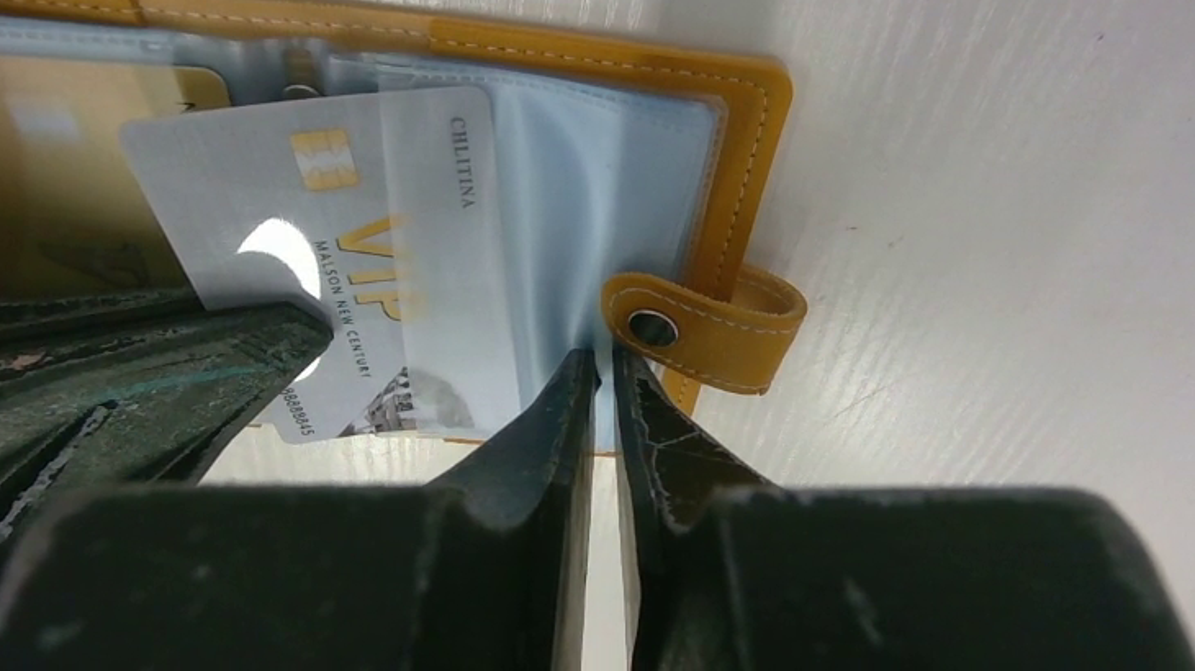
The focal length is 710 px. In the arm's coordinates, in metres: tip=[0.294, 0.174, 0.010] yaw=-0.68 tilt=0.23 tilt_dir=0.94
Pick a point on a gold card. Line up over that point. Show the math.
Gold card: at (36, 220)
Spot straight below the gripper: (601, 360)
Offset right in the picture ≈ -0.100 m
Offset up in the picture ≈ 0.036 m
Picture right, in the arm's axes = (cos(yaw), sin(yaw)) = (cos(-0.68), sin(-0.68)) = (0.778, -0.629)
Picture up, in the arm's axes = (-sin(yaw), cos(yaw)) = (0.629, 0.778)
Move = offset right × picture right + offset up × picture up = -0.100 × (0.778, -0.629) + 0.036 × (0.629, 0.778) = (-0.055, 0.091) m
Target = tip + move = (0.294, 0.174) + (-0.055, 0.091) = (0.239, 0.265) m
Length of the move = √((-0.055)² + 0.091²) = 0.106 m
Lined up already (within 0.02 m)? 0.106 ≥ 0.02, so no
